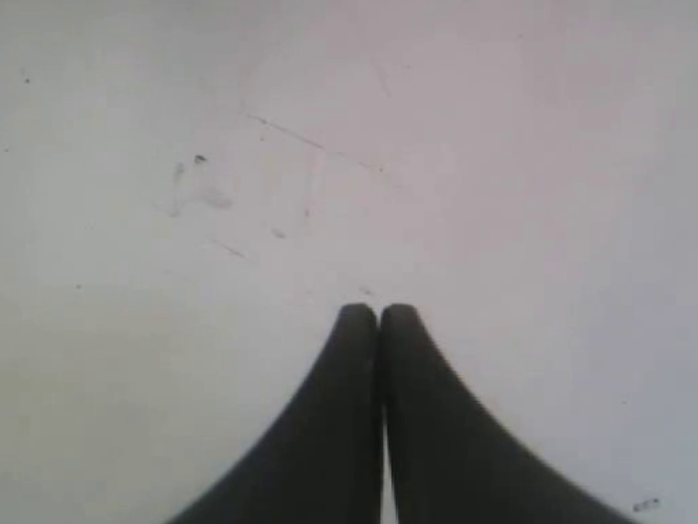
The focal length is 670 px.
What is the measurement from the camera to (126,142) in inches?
7.96

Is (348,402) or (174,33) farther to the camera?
(174,33)

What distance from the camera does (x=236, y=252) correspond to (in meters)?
0.200

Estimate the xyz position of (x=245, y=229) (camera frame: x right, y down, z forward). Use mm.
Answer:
(-30, -10, 198)

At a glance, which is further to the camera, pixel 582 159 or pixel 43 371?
pixel 43 371

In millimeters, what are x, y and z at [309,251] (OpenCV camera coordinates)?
(-11, -3, 195)

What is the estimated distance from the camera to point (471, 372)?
191 millimetres

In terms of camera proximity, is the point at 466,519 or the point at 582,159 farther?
the point at 582,159

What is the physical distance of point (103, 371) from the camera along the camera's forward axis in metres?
0.212

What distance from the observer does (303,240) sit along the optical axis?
0.641 ft

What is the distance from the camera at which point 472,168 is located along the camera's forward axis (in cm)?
18.4

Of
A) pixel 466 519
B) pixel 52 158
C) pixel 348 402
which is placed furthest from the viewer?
pixel 52 158

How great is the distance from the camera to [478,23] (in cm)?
17.9

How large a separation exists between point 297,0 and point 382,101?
1.49 inches

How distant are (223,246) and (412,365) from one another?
0.350ft

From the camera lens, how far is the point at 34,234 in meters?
0.211

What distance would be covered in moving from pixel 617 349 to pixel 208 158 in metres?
0.126

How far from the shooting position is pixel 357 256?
193 mm

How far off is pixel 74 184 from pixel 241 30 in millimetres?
69

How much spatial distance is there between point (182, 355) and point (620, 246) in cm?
12.9

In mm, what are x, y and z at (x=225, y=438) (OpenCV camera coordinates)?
(-37, 52, 207)

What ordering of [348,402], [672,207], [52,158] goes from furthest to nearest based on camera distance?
[52,158] → [672,207] → [348,402]
